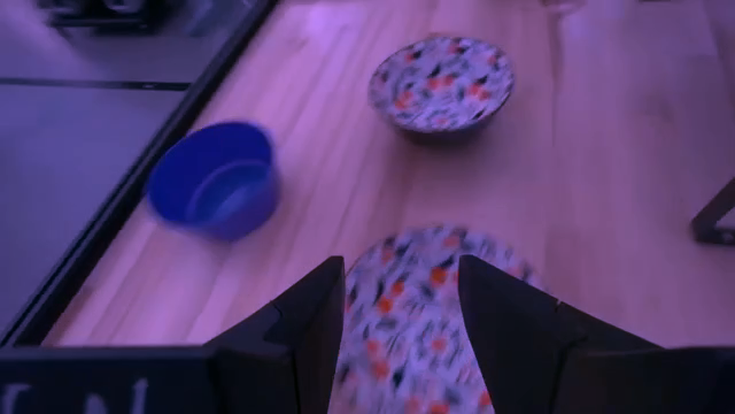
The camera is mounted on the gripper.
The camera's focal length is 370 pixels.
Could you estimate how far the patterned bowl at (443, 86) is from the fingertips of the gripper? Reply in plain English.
The patterned bowl at (443, 86) lies roughly 29.4 centimetres from the fingertips.
